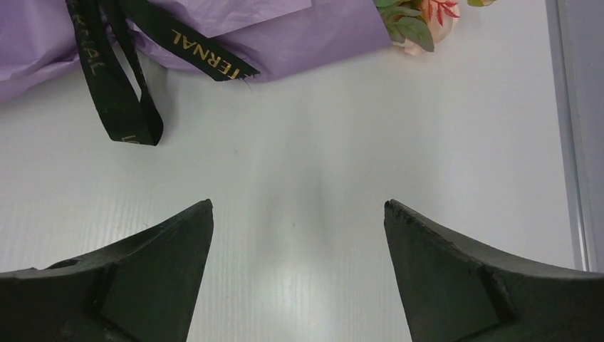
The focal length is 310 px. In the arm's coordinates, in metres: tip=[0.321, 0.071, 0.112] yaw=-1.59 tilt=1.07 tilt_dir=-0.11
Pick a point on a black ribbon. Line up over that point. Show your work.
Black ribbon: at (131, 119)
Going straight down, the gripper lands at: (277, 214)
Gap right in the image: about -0.101 m
Gap up in the image: about 0.060 m
Image right, in the arm's axes = (cos(yaw), sin(yaw)) = (cos(-1.59), sin(-1.59)) = (-0.019, -1.000)
Image up, in the arm's axes = (-sin(yaw), cos(yaw)) = (1.000, -0.019)
Move = gap right * image right + gap up * image up = -0.101 * (-0.019, -1.000) + 0.060 * (1.000, -0.019) = (0.062, 0.100) m
New position = tip + move = (0.321, 0.071) + (0.062, 0.100) = (0.383, 0.171) m
Length of the move = sqrt(0.062^2 + 0.100^2) = 0.118 m
Lined up before the move (within 0.02 m)? 0.118 >= 0.02, so no
